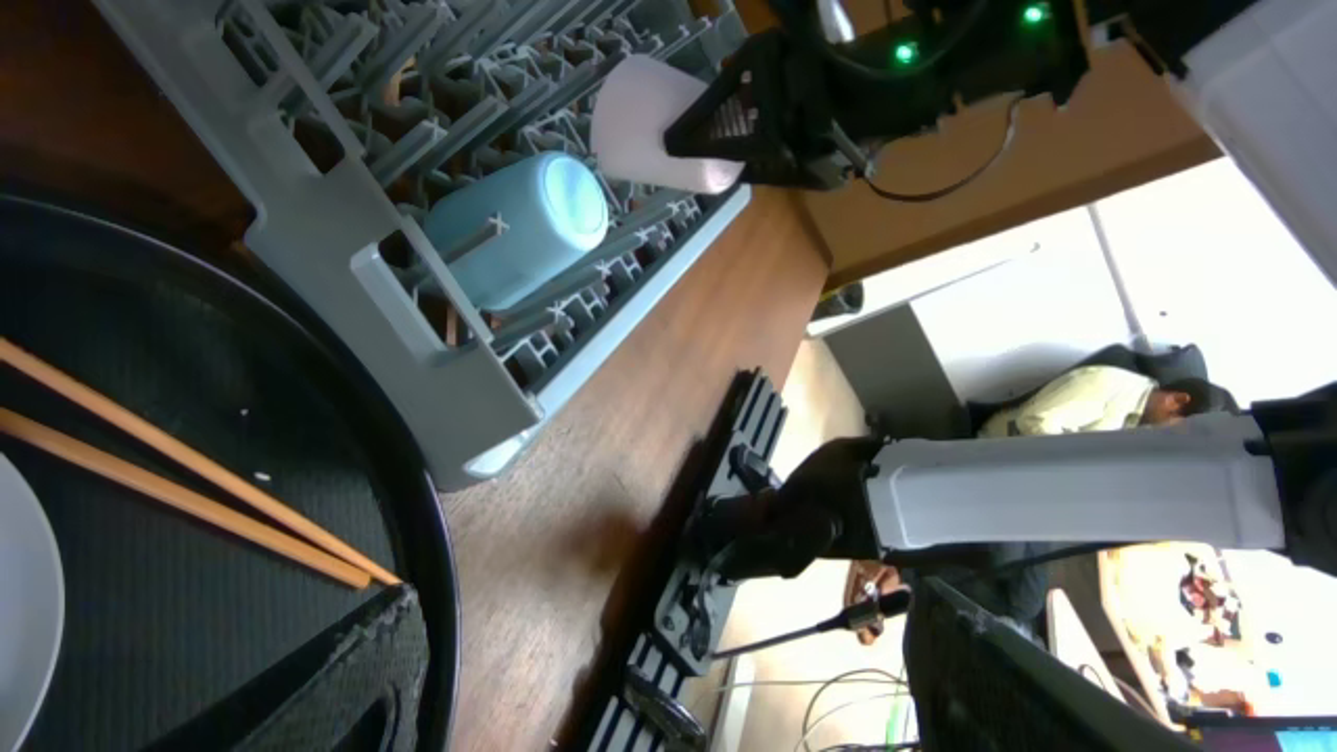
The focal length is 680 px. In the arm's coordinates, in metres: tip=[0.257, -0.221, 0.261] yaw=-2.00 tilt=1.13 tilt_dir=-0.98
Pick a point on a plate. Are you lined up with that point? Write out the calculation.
Plate: pixel (38, 619)
Where the gripper would land if it went straight down: (139, 655)
Offset right in the image ≈ -0.035 m
Offset up in the image ≈ 0.010 m
Image right, in the arm's axes = (cos(yaw), sin(yaw)) = (cos(-2.00), sin(-2.00)) = (-0.416, -0.909)
Image up, in the arm's axes = (-sin(yaw), cos(yaw)) = (0.909, -0.416)
Move = offset right · image right + offset up · image up = -0.035 · (-0.416, -0.909) + 0.010 · (0.909, -0.416) = (0.024, 0.028) m
New position = tip + move = (0.257, -0.221) + (0.024, 0.028) = (0.281, -0.193) m
Length of the move = √(0.024² + 0.028²) = 0.037 m
Lined up (within 0.02 m)? 0.037 ≥ 0.02, so no
